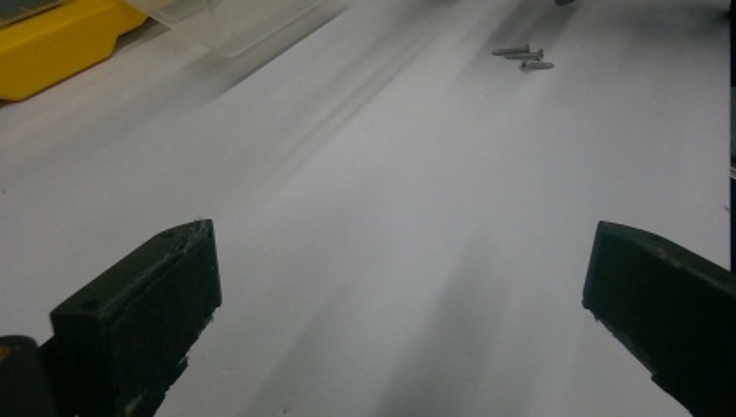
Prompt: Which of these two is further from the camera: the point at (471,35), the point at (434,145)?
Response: The point at (471,35).

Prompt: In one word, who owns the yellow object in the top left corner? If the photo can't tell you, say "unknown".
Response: Unknown

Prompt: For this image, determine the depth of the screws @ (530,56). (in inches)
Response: 9.7 in.

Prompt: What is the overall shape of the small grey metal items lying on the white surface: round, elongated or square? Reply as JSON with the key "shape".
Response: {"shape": "elongated"}

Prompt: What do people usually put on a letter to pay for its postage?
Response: A stamp

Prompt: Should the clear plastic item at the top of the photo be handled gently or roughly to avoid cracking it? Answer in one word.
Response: Gently

